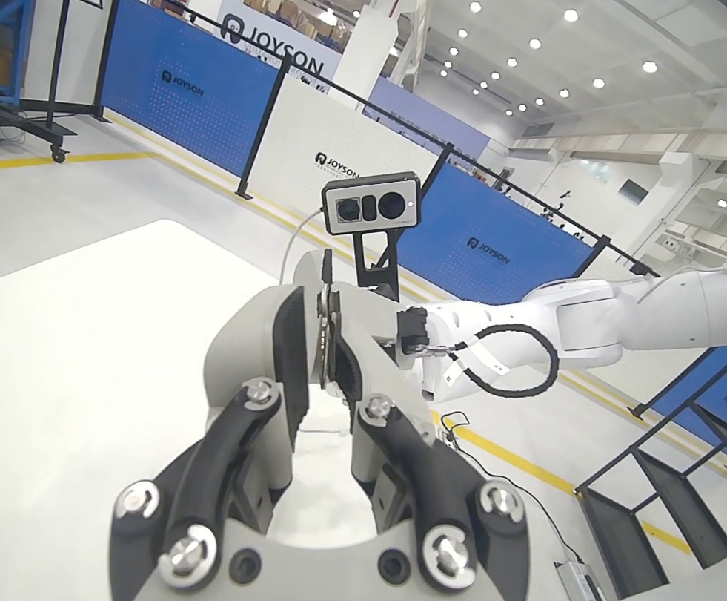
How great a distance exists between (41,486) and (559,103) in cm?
793.8

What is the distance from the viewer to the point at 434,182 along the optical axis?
320.1cm

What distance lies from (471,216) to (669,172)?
3269 mm

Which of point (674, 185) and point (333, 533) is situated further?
point (674, 185)

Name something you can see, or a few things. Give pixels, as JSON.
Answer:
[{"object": "key", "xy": [324, 335]}]

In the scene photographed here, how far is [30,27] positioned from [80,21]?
0.490 meters

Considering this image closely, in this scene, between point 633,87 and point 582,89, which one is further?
point 582,89

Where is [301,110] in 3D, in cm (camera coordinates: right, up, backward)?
(-52.7, 162.9, -306.7)

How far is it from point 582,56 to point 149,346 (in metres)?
6.556

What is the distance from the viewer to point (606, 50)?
4658 millimetres

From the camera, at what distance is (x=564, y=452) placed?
7.831 ft

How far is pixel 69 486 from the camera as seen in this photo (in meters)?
0.258

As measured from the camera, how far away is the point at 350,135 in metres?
3.102

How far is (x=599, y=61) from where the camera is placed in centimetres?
495.0

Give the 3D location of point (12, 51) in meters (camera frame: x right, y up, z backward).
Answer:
(-2.466, 1.787, -2.169)

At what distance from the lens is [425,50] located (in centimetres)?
645.5

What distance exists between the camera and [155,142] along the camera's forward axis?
131.68 inches
